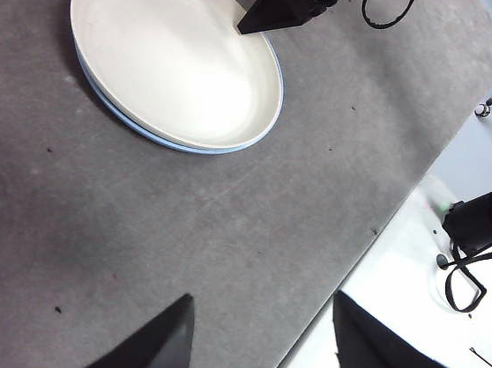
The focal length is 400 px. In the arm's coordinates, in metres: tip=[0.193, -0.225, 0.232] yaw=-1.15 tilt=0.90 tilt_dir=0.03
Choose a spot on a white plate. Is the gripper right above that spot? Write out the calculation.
White plate: pixel (171, 60)
Spot straight below the gripper: (143, 363)
Gap right in the picture ≈ -0.013 m (measured parallel to the ground, though from here the point appears right of the landing spot)
Gap up in the picture ≈ 0.273 m
Picture right, in the arm's axes = (cos(yaw), sin(yaw)) = (cos(-1.15), sin(-1.15)) = (0.408, -0.913)
Picture up, in the arm's axes = (-sin(yaw), cos(yaw)) = (0.913, 0.408)
Move = gap right × picture right + gap up × picture up = -0.013 × (0.408, -0.913) + 0.273 × (0.913, 0.408) = (0.244, 0.123) m
New position = tip + move = (0.193, -0.225) + (0.244, 0.123) = (0.437, -0.102) m
Length of the move = √(0.244² + 0.123²) = 0.273 m
Lined up (within 0.02 m)? 0.273 ≥ 0.02, so no
